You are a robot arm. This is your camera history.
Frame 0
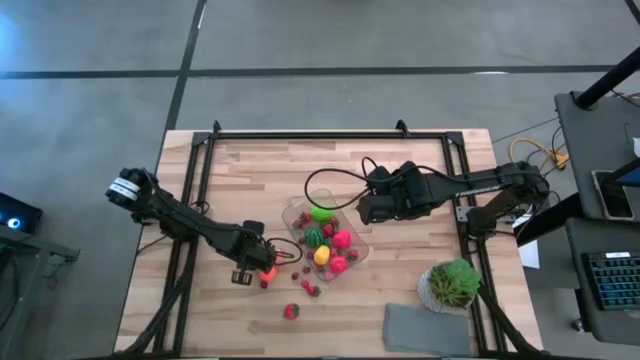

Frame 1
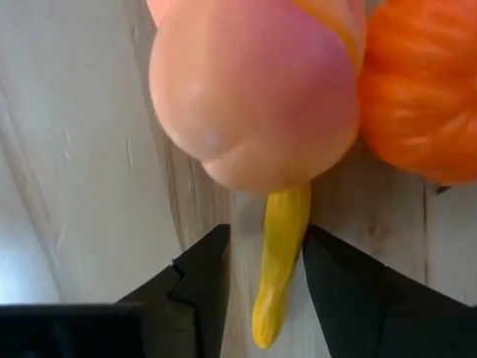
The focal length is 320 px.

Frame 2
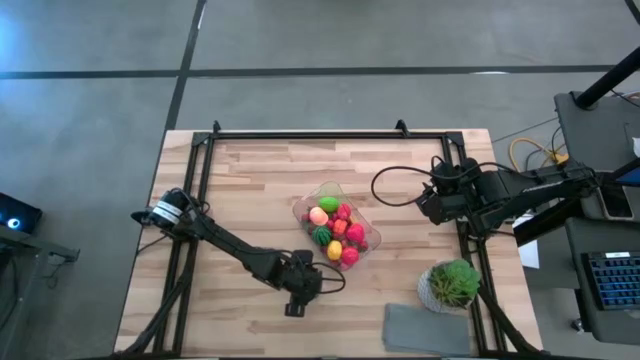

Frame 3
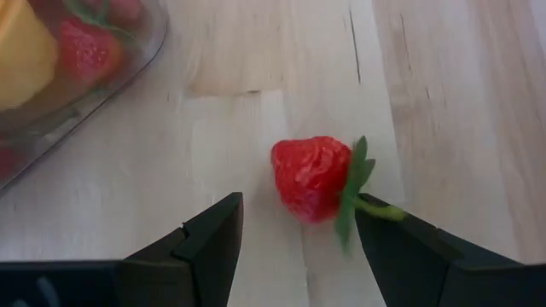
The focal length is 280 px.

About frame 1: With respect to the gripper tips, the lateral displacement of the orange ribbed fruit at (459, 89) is three centimetres to the right.
